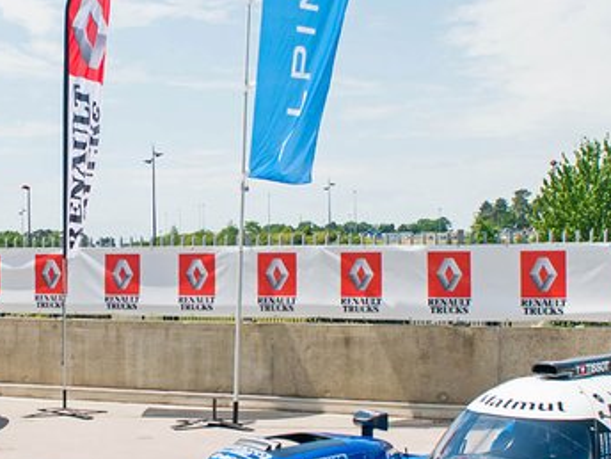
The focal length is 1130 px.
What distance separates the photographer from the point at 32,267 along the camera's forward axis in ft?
53.1

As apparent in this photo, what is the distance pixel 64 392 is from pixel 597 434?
945cm

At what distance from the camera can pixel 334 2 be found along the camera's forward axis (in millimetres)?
13767

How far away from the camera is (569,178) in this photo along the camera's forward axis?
4944 centimetres

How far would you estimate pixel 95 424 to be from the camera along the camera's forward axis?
41.9ft

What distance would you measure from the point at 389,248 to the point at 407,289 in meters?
0.58

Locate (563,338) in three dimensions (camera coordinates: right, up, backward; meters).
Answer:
(2.99, -1.31, -13.77)

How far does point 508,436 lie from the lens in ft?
19.5

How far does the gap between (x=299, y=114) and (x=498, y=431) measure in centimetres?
806

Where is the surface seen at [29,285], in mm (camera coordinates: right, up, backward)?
(-4057, -811, -16214)

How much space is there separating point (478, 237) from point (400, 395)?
2215 mm

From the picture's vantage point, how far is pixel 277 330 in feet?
48.4

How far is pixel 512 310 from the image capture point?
1412 cm

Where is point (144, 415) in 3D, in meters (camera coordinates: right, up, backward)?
(-1.97, -2.28, -13.64)

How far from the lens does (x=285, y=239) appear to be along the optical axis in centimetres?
1675

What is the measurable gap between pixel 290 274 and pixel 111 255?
2.66 metres

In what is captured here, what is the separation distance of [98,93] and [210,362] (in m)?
3.84

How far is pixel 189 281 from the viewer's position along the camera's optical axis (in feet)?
50.5
